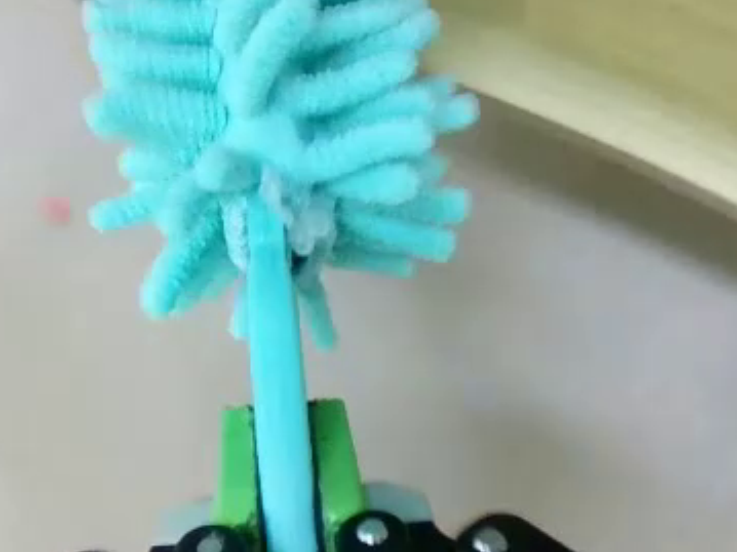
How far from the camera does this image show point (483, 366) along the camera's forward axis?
0.369 m

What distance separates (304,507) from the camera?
0.379 feet

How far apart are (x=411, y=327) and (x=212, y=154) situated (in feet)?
0.837

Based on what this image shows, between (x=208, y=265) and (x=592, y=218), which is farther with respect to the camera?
(x=592, y=218)

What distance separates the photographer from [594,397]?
34.6 cm

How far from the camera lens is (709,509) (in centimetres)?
31.9

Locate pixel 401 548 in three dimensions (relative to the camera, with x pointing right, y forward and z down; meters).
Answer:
(0.005, 0.100, 0.038)

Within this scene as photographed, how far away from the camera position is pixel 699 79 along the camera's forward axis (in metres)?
0.175

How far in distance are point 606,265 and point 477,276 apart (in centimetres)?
6.5

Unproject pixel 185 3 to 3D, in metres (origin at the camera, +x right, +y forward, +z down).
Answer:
(-0.038, 0.151, -0.059)

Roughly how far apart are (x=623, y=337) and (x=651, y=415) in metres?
0.040

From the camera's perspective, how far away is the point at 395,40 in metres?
0.151

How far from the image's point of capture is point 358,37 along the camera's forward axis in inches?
5.92

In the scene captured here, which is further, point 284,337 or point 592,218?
point 592,218

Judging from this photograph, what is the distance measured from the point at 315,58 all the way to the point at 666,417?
26.2 cm

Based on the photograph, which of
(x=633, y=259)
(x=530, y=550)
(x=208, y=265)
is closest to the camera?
(x=530, y=550)

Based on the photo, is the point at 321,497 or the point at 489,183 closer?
the point at 321,497

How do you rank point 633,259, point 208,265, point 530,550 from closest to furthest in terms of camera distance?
point 530,550 < point 208,265 < point 633,259

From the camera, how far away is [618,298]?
347mm

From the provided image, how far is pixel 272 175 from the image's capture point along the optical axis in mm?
144

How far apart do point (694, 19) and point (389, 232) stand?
101 mm

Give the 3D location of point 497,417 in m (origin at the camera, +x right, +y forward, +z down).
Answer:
(0.065, 0.363, 0.070)

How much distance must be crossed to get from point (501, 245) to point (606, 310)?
62 mm
